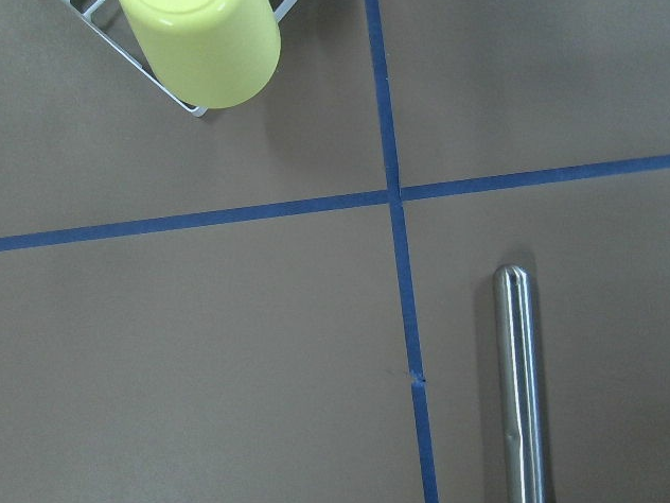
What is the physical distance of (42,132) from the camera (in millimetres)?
362

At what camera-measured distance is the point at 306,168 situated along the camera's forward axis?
0.358 meters

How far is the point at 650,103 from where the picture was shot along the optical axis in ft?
1.152

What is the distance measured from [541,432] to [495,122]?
8.77 inches

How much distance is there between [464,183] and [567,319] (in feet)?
0.406

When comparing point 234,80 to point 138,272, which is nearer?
point 234,80

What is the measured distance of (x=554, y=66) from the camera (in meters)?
0.352

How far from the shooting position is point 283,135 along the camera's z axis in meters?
0.358

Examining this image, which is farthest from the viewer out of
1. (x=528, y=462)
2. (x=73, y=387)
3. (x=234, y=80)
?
(x=73, y=387)

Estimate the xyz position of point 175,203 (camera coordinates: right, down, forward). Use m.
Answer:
(-0.117, -0.035, 0.361)

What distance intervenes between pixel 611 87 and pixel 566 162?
0.062 metres

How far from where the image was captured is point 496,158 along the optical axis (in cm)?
35.5

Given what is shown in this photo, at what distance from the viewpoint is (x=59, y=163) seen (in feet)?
1.189

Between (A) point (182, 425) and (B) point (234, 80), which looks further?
(A) point (182, 425)

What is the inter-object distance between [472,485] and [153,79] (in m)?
0.374

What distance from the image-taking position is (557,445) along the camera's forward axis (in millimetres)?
359

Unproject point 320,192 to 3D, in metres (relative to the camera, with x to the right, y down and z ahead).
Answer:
(-0.010, -0.043, 0.358)

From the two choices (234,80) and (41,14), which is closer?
(234,80)

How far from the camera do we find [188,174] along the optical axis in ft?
1.181

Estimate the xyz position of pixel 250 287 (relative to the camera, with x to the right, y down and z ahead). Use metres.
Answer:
(-0.062, 0.026, 0.361)

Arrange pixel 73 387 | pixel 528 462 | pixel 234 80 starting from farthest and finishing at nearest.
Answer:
pixel 73 387 → pixel 528 462 → pixel 234 80

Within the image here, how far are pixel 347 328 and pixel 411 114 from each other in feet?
0.531
